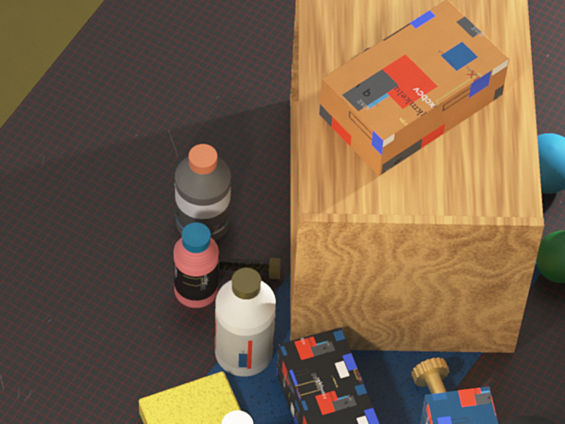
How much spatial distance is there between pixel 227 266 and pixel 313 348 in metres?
0.167

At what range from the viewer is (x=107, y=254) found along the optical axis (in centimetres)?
250.0

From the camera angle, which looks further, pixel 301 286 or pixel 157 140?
pixel 157 140

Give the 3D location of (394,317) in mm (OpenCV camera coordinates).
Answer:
(117, 110, 2386)

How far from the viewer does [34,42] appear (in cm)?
365.8

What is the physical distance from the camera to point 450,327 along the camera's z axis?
2.403m

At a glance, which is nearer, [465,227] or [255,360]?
[465,227]

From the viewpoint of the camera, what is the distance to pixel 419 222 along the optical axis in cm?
223.5

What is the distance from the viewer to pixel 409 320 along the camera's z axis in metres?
2.391

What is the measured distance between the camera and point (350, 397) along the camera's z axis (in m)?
2.335

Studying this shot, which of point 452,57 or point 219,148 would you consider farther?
point 219,148

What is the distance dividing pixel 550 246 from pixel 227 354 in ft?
1.212

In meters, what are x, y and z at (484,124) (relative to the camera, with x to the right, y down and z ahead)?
(0.203, -0.088, 2.302)

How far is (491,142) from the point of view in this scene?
2.290 metres

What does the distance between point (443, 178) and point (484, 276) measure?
12.1cm

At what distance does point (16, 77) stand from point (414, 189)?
1.482 metres

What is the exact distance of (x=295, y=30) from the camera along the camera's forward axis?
249.7cm
